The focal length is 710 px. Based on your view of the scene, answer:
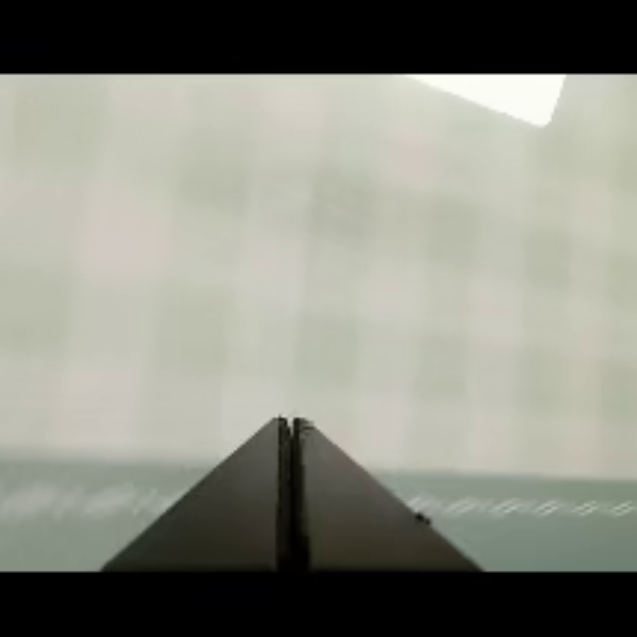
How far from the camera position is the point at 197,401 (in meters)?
0.349

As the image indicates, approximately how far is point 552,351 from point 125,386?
0.904 feet

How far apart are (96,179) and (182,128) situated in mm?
51

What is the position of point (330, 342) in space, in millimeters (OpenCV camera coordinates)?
(6, 13, 387)

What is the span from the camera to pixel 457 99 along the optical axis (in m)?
0.440

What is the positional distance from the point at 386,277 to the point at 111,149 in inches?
6.49

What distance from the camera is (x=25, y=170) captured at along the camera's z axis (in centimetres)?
31.9

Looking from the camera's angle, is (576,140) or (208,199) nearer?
(208,199)

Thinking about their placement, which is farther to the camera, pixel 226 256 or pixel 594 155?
pixel 594 155

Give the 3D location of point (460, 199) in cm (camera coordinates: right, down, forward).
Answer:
(8.6, -7.2, 43.6)

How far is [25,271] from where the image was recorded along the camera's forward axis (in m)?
0.315

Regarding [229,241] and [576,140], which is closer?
[229,241]

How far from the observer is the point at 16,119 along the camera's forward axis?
0.320m

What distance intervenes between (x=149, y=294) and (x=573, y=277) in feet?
0.935

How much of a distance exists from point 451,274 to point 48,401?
240mm

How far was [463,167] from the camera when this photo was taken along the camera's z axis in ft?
1.439

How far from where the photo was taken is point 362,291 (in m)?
0.399

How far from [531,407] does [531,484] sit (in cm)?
4.8

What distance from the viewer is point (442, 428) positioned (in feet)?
1.377

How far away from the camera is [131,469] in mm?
332

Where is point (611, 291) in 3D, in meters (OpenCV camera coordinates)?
(0.201, -0.018, 0.493)
